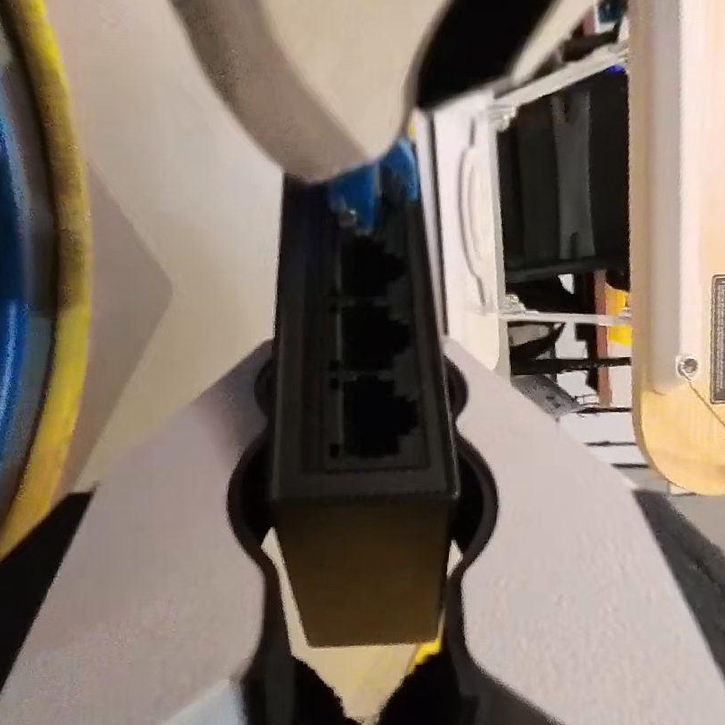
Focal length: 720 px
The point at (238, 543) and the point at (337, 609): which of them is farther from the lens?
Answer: The point at (337, 609).
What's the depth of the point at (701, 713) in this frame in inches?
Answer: ~2.5 inches.
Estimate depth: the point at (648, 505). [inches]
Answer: ~3.6 inches.
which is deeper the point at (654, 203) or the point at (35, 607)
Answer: The point at (654, 203).
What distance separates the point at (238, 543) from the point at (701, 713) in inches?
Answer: ~2.0 inches.
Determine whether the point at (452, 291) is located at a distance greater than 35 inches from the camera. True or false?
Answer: False.
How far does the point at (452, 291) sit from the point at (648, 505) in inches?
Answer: ~14.3 inches.
